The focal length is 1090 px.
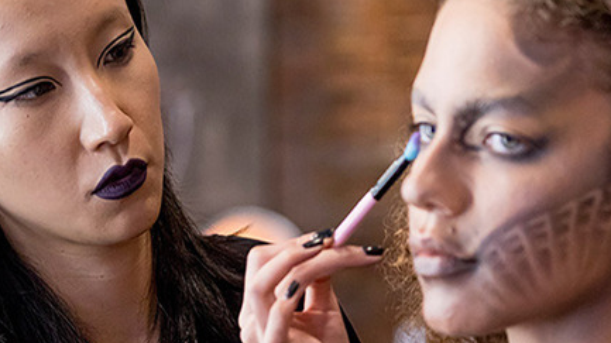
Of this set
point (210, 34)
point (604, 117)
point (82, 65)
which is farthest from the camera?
point (210, 34)

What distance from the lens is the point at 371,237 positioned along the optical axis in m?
3.78

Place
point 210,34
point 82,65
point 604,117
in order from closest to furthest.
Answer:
point 604,117 < point 82,65 < point 210,34

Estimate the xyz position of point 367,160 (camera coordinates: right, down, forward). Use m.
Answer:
(0.23, -0.04, 3.98)

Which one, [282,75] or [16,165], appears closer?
[16,165]

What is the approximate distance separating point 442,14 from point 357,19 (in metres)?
3.10

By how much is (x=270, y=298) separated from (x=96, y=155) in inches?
9.8

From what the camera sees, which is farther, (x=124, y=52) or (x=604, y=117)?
(x=124, y=52)

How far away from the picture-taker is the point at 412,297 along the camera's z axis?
3.51ft

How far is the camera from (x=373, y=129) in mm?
3965

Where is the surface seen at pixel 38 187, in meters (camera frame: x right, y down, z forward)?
(-0.27, 0.02, 1.12)

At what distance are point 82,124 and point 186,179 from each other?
2780 millimetres

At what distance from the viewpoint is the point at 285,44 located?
3.96m

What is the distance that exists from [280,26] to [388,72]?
43 cm

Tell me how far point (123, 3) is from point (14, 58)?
143 millimetres

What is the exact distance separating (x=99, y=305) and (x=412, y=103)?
529 mm

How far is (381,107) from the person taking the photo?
395 cm

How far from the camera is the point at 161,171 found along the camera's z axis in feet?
3.84

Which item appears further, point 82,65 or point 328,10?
point 328,10

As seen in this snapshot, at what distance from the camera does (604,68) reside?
78 cm

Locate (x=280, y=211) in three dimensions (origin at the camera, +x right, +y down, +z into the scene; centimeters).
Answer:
(-9, 15, 400)

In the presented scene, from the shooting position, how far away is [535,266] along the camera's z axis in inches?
31.3

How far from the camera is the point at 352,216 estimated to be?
0.95 meters
